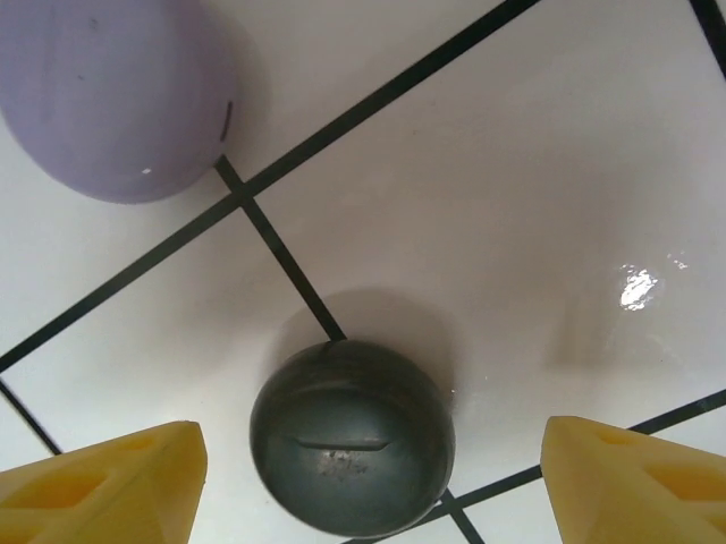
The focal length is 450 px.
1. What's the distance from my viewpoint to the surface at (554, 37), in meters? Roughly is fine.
0.09 m.
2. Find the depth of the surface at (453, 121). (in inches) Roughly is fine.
4 in.
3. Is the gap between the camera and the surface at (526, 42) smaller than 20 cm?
Yes.
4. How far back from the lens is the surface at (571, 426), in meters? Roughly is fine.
0.08 m.
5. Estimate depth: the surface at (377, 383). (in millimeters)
101 mm.
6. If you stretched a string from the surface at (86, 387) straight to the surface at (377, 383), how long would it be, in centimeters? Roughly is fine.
9 cm.
